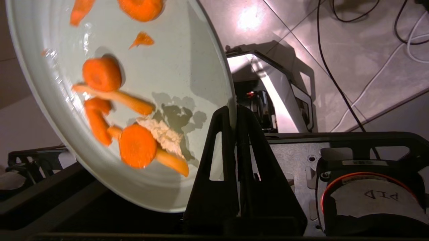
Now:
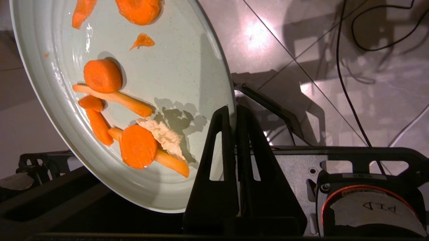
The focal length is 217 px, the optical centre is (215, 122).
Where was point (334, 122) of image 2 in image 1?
[321, 79]
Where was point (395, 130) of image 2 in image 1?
[365, 82]
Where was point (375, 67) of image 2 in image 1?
[350, 34]
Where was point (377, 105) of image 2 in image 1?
[352, 63]
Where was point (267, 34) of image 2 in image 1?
[270, 11]
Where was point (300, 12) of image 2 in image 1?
out of view
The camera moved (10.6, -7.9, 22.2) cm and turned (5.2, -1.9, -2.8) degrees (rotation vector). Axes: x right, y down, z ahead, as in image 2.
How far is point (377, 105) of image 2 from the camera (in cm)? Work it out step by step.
In image 1: (352, 63)
Lens distortion: small
With the camera's turn undone = (352, 63) rotated by (-5.2, 1.9, 2.8) degrees = (362, 90)
Disparity in x = 362 - 377 = -15 px
Pixels from centre = 362 - 215 = 147 px
Depth = (focal length * move right - pixels from centre * move ahead) / disparity = (217 * 10.6 - 147 * 22.2) / (-15) = (2300.2 - 3263.4) / (-15) = -963.2 / (-15) = 64.2 cm
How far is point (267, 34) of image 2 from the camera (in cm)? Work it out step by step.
In image 1: (270, 11)
Lens distortion: small
With the camera's turn undone = (270, 11) rotated by (-5.2, 1.9, 2.8) degrees = (280, 37)
Disparity in x = 280 - 267 = 13 px
Pixels from centre = 280 - 215 = 65 px
Depth = (focal length * move right - pixels from centre * move ahead) / disparity = (217 * 10.6 - 65 * 22.2) / 13 = (2300.2 - 1443) / 13 = 857.2 / 13 = 65.9 cm
